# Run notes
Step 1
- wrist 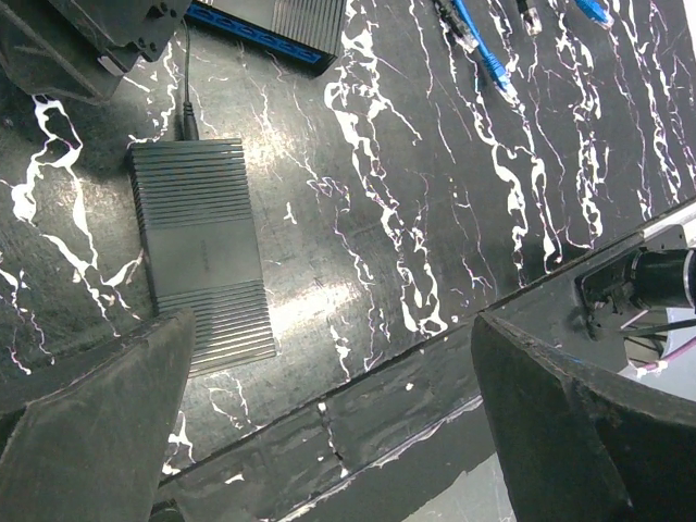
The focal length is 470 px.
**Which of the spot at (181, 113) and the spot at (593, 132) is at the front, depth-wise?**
the spot at (181, 113)

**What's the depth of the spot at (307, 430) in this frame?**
roughly 0.339 metres

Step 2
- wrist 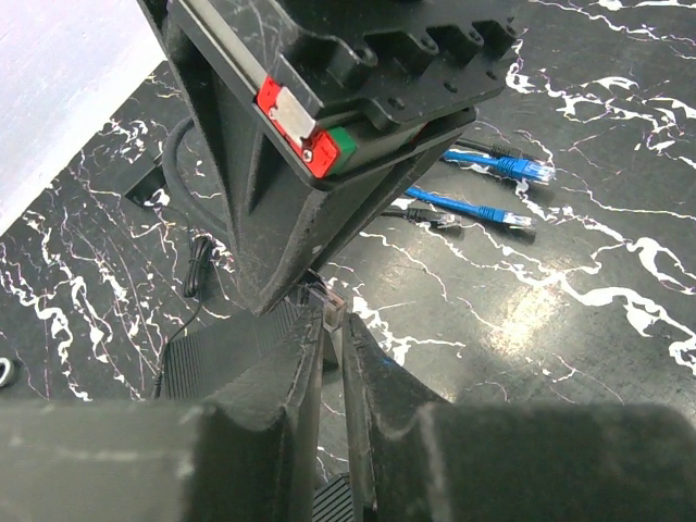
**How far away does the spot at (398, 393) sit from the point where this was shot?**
roughly 0.082 metres

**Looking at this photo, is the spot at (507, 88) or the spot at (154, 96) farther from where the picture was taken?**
the spot at (154, 96)

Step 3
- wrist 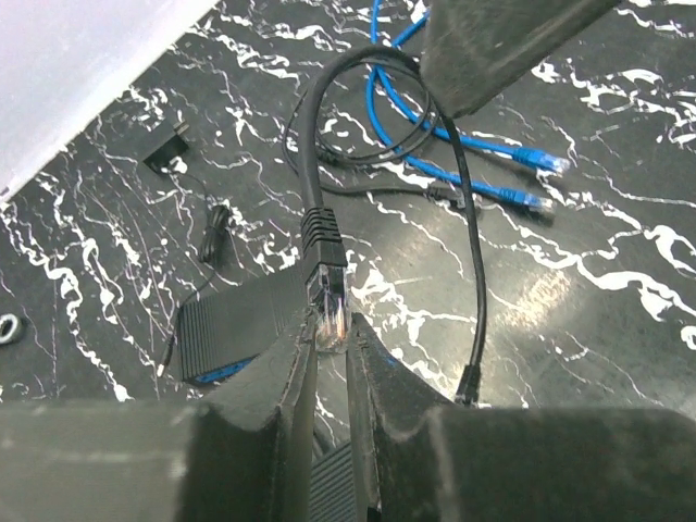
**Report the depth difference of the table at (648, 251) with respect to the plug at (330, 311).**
roughly 0.207 metres

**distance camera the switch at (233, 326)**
roughly 0.377 metres

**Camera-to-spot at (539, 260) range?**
roughly 0.352 metres

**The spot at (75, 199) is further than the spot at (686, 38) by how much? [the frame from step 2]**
roughly 0.190 metres

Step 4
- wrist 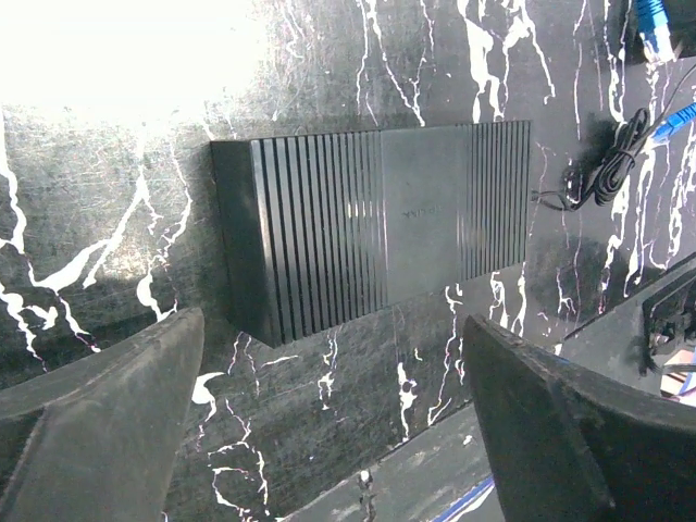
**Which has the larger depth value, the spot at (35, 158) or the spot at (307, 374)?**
the spot at (307, 374)

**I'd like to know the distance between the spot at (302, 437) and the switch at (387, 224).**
roughly 0.098 metres

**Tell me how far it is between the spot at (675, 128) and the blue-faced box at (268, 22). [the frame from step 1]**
roughly 0.529 metres

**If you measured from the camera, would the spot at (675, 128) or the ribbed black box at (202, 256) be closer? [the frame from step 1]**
the ribbed black box at (202, 256)

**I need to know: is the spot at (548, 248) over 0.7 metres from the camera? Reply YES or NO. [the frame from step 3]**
NO

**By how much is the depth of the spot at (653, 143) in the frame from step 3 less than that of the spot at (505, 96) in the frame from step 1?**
0.061 metres

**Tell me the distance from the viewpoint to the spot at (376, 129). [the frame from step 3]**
roughly 0.446 metres

